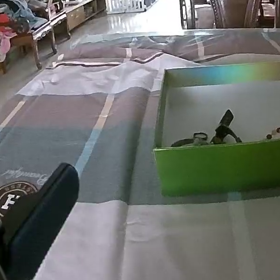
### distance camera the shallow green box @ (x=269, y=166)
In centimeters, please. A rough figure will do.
29

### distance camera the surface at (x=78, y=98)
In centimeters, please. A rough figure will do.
58

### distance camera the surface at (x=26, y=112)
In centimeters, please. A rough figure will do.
56

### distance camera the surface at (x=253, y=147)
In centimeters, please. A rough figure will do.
28

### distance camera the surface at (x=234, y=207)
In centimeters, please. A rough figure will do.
31

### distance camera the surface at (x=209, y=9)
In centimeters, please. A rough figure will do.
119

